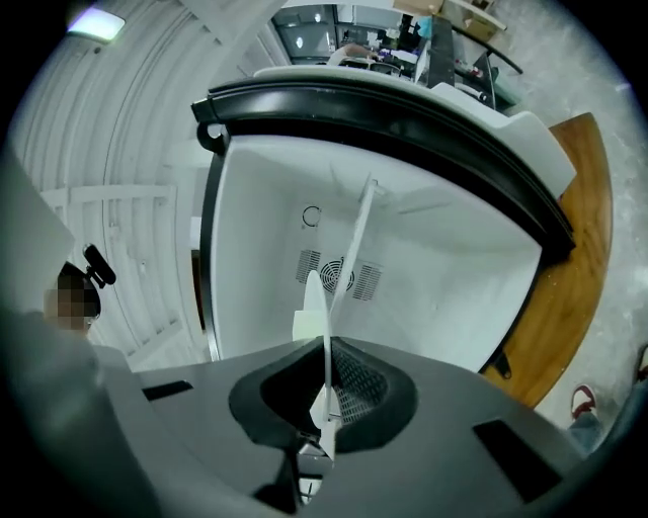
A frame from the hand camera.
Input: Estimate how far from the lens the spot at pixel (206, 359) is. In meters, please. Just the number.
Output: 2.80
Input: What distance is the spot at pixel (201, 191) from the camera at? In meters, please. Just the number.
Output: 1.96
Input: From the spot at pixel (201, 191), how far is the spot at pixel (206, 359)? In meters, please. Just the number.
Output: 3.74
